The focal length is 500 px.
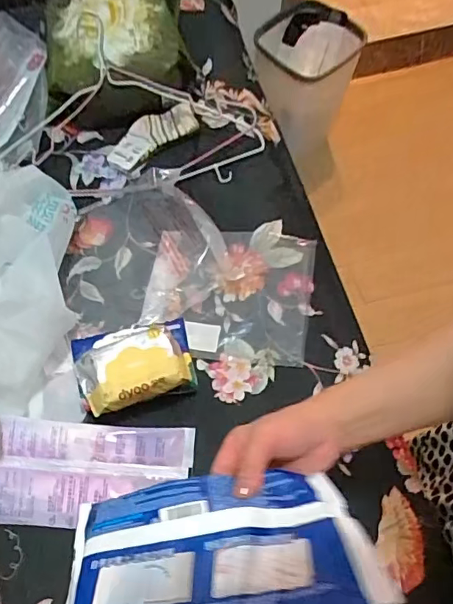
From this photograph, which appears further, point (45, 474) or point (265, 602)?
point (45, 474)

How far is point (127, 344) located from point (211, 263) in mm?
204

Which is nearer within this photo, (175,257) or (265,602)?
(265,602)

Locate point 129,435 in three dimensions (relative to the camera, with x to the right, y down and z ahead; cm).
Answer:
(-12.3, 17.1, 59.7)

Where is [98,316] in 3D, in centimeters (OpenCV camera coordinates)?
(-18.4, 3.0, 71.3)

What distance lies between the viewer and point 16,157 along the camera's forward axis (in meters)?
0.865

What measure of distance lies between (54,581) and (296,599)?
364 millimetres

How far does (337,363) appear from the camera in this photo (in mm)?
679

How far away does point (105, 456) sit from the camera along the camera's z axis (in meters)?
0.581

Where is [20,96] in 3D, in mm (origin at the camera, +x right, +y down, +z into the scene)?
(-336, -306, 893)

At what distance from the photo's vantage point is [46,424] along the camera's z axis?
591 mm

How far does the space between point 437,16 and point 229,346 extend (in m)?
2.001

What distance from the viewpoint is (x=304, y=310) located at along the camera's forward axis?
0.713 m

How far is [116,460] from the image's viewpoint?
0.583 meters

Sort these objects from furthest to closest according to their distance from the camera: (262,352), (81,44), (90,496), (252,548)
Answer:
(81,44) > (262,352) > (90,496) > (252,548)

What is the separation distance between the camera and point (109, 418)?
603mm

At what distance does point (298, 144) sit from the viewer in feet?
5.688

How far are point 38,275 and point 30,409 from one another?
0.171 metres

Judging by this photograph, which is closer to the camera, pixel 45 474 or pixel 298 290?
pixel 45 474

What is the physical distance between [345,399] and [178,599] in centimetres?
20.8

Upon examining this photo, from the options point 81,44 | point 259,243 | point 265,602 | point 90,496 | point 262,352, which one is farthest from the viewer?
point 81,44

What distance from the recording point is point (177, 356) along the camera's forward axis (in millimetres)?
612

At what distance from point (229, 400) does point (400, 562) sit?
0.284m
